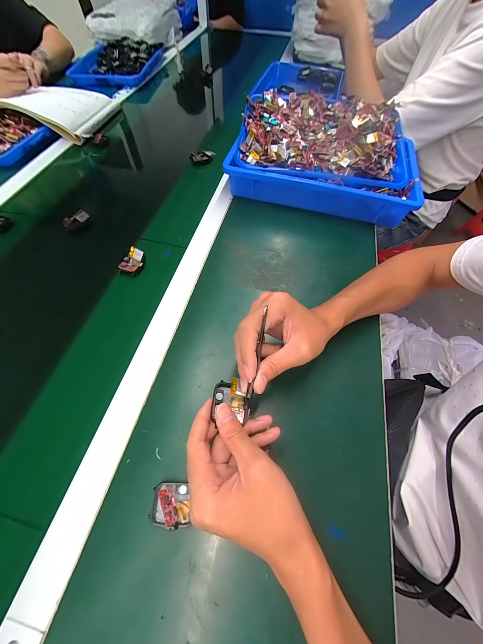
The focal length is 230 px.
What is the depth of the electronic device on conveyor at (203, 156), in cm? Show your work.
Edge pixels: (189, 158), (215, 154)
True span ≈ 6.3 cm
Span in pixels = sqrt((215 - 189)^2 + (158 - 154)^2) = 26 px
Depth = focal length * true span / span in pixels = 230 * 6.3 / 26 = 55.7 cm
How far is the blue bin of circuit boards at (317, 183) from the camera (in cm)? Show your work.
Edge pixels: (225, 157), (424, 198)
True span ≈ 42.9 cm
Span in pixels = sqrt((424 - 225)^2 + (198 - 157)^2) = 203 px
Depth = focal length * true span / span in pixels = 230 * 42.9 / 203 = 48.6 cm
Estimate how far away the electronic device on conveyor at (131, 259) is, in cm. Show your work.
Edge pixels: (138, 248), (121, 273)
True span ≈ 5.0 cm
Span in pixels = sqrt((138 - 121)^2 + (273 - 248)^2) = 30 px
Depth = focal length * true span / span in pixels = 230 * 5.0 / 30 = 38.3 cm
